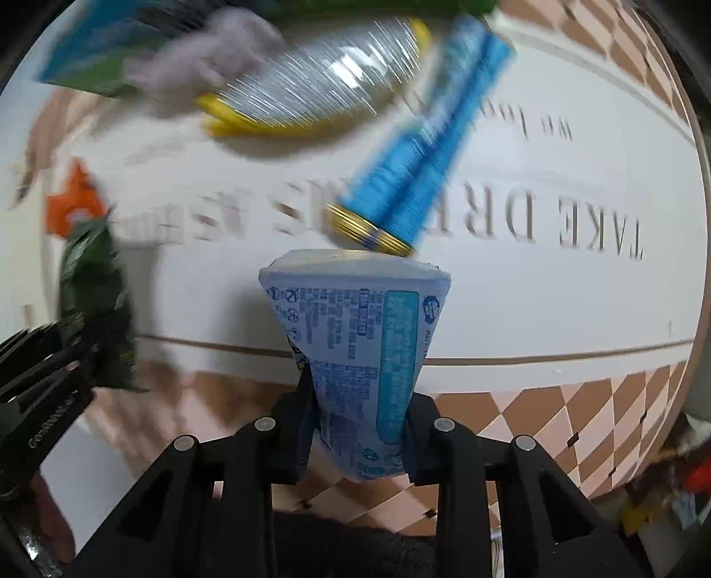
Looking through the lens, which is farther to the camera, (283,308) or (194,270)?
(194,270)

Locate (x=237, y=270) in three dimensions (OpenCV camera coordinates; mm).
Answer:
(-83, -20, 180)

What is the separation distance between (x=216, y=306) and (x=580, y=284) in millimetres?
275

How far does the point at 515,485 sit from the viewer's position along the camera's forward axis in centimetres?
5.1

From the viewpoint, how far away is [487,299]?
0.169 meters

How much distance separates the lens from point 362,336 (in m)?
0.079

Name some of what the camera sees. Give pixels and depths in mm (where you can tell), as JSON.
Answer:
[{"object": "light blue soft pack", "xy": [360, 338], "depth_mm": 79}, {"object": "blue tube-like pack", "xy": [418, 160], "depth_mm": 151}, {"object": "green pack", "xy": [96, 289]}]

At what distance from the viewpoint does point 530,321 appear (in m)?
0.168

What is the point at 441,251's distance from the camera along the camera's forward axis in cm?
16.6

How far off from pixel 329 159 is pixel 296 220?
44 mm

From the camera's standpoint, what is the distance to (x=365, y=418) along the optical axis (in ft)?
0.290

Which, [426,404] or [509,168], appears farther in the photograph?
[509,168]

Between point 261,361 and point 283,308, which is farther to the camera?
point 261,361

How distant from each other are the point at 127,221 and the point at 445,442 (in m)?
0.286

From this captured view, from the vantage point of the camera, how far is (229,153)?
0.529ft

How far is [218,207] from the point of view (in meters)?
0.170

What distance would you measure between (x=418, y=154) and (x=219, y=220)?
14.1 cm

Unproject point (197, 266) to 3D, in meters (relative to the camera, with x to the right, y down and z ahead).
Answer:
(-0.119, -0.024, 0.182)
